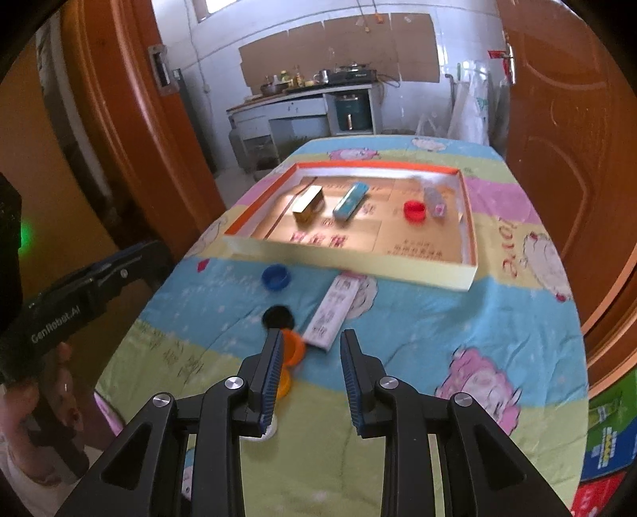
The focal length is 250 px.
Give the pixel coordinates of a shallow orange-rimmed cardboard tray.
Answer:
(350, 271)

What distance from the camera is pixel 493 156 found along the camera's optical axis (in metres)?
0.42

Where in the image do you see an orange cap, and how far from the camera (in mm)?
[294,347], 192 mm

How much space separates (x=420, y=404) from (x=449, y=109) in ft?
7.21

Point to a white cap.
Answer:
(266, 436)

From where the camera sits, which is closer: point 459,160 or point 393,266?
point 393,266

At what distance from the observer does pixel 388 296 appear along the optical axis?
0.23 meters

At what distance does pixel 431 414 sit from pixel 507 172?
539 mm

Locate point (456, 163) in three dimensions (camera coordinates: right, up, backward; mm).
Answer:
(293, 225, -409)

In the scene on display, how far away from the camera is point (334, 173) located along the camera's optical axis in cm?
42.2

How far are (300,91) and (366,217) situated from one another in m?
1.66

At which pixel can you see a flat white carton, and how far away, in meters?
(337, 308), 0.219 meters

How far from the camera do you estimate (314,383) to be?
0.18m

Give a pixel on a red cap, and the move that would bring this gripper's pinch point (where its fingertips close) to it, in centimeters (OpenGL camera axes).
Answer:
(414, 211), offset (13.2, 11.7, -17.0)

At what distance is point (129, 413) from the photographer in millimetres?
177

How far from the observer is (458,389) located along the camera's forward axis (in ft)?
0.49

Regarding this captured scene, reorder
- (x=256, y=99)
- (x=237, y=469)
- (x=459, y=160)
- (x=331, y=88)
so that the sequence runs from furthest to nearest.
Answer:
1. (x=256, y=99)
2. (x=331, y=88)
3. (x=459, y=160)
4. (x=237, y=469)

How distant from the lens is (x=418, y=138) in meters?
0.53

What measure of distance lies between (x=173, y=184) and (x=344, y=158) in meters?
0.36

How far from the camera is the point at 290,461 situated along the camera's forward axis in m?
0.14

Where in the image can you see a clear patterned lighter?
(434,201)

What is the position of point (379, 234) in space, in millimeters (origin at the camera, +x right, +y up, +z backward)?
(78, 45, -287)

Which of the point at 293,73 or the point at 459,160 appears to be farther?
the point at 293,73
